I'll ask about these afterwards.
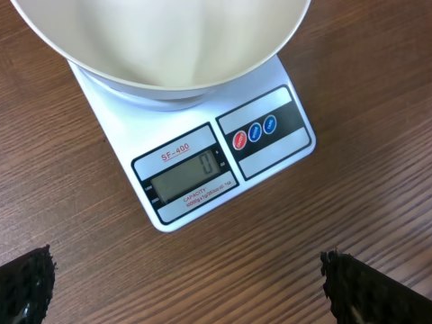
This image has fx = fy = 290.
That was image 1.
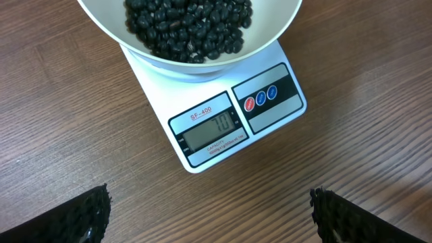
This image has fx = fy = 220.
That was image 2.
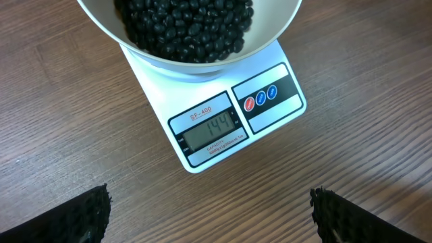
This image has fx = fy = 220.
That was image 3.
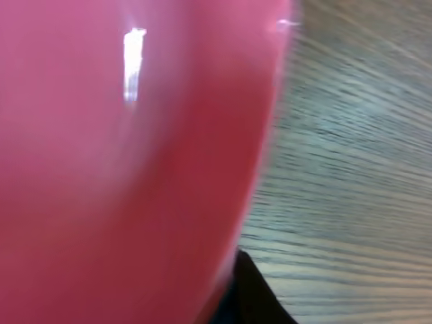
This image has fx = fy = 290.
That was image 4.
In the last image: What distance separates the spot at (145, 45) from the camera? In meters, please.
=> About 0.063 m
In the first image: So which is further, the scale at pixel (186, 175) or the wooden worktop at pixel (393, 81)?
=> The wooden worktop
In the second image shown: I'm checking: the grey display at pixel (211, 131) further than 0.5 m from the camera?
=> Nope
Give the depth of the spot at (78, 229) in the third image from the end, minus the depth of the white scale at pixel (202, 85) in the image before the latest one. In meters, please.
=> -0.146 m
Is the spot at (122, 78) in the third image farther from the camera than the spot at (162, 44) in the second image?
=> Yep
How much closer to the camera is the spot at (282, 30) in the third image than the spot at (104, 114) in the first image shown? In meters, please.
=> 0.056 m
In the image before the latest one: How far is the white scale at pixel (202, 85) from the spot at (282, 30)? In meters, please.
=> About 0.096 m
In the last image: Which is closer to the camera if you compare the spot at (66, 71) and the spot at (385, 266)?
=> The spot at (66, 71)
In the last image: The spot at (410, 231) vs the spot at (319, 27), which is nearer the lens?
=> The spot at (319, 27)
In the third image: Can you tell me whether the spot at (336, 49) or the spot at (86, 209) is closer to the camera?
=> The spot at (86, 209)
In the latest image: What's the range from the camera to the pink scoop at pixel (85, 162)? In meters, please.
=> About 0.069 m
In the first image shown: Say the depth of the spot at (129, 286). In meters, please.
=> About 0.224 m
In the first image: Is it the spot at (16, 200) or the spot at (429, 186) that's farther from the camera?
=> The spot at (429, 186)
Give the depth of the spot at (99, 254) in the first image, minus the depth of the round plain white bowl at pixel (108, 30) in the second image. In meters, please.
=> 0.089 m
